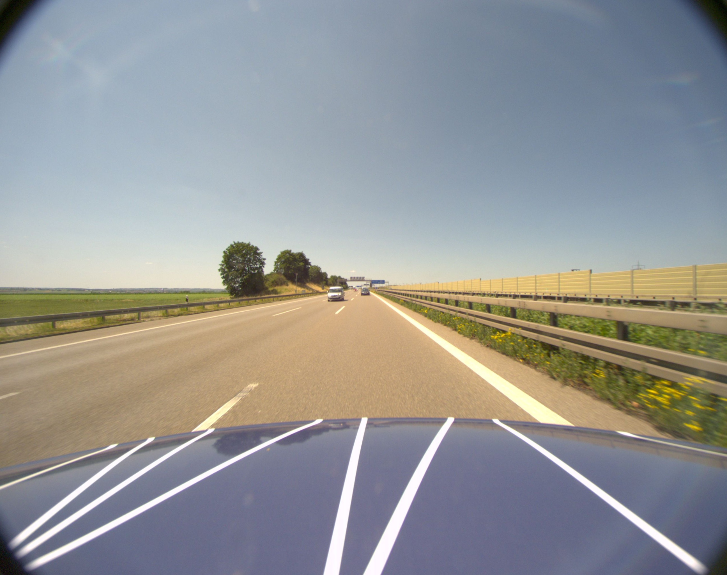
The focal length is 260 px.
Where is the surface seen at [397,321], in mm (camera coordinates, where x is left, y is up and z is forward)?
(-1504, -1471, 11967)

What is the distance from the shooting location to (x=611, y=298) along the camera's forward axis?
82.0 ft

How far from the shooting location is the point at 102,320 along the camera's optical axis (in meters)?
12.8

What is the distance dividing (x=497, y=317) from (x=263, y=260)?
197 ft

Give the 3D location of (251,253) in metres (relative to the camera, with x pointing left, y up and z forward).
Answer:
(25.57, 8.22, 57.39)

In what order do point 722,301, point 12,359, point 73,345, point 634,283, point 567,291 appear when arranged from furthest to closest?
point 567,291 > point 634,283 > point 722,301 > point 73,345 > point 12,359

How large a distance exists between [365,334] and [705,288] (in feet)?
99.9

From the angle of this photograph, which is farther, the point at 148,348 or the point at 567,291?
the point at 567,291

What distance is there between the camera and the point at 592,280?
3157 cm

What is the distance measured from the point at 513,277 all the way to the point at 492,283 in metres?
8.00

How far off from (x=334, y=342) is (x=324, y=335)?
55.8 inches

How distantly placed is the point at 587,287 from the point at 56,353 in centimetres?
4478

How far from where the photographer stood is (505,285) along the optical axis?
2000 inches

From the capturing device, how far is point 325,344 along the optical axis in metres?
7.72

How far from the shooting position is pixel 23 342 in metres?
9.14

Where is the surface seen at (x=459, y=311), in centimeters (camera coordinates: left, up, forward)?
(-349, -78, 949)

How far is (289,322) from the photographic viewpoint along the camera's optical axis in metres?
13.1

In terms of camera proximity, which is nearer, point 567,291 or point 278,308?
point 278,308

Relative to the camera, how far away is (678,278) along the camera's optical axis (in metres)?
22.8

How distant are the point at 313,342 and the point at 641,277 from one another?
34.7 meters

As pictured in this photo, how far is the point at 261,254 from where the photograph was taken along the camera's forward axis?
58.7 m

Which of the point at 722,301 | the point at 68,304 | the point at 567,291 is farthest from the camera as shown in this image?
the point at 68,304

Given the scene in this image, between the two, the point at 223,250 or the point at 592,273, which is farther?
the point at 223,250
